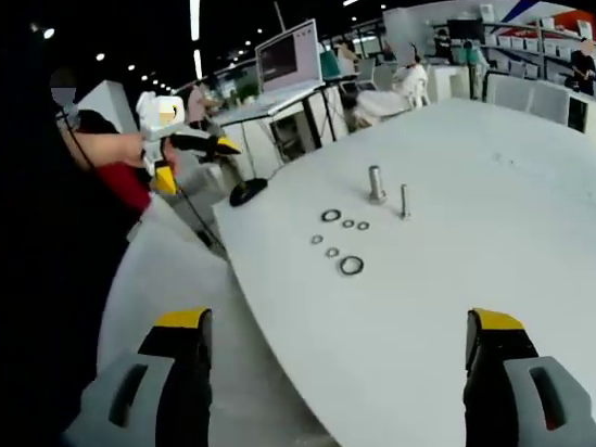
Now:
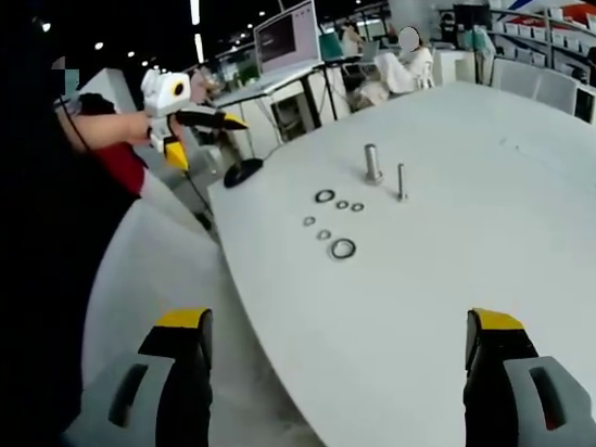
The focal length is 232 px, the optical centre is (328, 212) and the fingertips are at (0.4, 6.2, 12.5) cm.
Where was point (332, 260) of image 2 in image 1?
[341, 276]
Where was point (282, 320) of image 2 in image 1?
[294, 332]
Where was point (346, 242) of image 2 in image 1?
[354, 259]
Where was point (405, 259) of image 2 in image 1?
[410, 274]
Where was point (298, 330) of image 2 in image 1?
[309, 341]
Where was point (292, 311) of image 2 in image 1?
[303, 324]
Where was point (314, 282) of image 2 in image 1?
[324, 297]
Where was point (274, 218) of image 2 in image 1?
[281, 237]
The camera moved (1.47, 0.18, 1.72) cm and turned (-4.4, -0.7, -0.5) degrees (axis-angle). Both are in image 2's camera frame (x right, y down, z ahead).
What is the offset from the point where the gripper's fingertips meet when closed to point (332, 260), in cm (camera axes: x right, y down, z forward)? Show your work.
In image 1: (341, 276)
Lens distortion: small
Corrected for the turn = (341, 276) rotated by (4.4, 0.7, 0.5) degrees = (343, 257)
Parallax in x = 343 - 332 = 11 px
Pixels from centre = 343 - 328 = 15 px
Depth = (focal length * move right - pixels from centre * move ahead) / parallax = (232 * 1.47 - 15 * 1.72) / 11 = (341.04 - 25.8) / 11 = 315.24 / 11 = 28.7 cm
Right of the camera: about 0.6 cm
Down from the camera: about 6.1 cm
From the fingertips = (right, down, depth) - fingertips = (0.6, 6.1, 28.7) - (0.4, 6.2, 12.5) = (0.2, -0.1, 16.2) cm
Between the fingers? no
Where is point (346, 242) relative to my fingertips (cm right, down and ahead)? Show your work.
In image 1: (354, 259)
Lens distortion: small
Corrected for the turn = (354, 259) rotated by (4.4, 0.7, 0.5) degrees = (356, 241)
Parallax in x = 356 - 346 = 10 px
Pixels from centre = 356 - 328 = 28 px
Depth = (focal length * move right - pixels from centre * move ahead) / parallax = (232 * 1.47 - 28 * 1.72) / 10 = (341.04 - 48.16) / 10 = 292.88 / 10 = 29.3 cm
Right of the camera: about 2.4 cm
Down from the camera: about 3.9 cm
From the fingertips = (right, down, depth) - fingertips = (2.4, 3.9, 29.3) - (0.4, 6.2, 12.5) = (2.0, -2.3, 16.8) cm
Between the fingers? no
